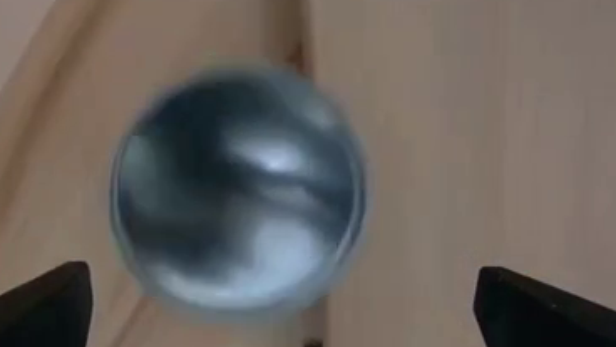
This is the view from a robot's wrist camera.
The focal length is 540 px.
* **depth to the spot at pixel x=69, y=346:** 0.089 m
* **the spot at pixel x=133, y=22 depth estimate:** 0.212 m
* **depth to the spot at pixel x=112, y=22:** 0.210 m
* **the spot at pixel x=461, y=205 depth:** 0.211 m
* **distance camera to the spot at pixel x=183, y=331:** 0.235 m
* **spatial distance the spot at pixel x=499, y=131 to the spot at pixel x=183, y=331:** 0.154 m
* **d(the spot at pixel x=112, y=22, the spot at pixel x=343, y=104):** 0.098 m
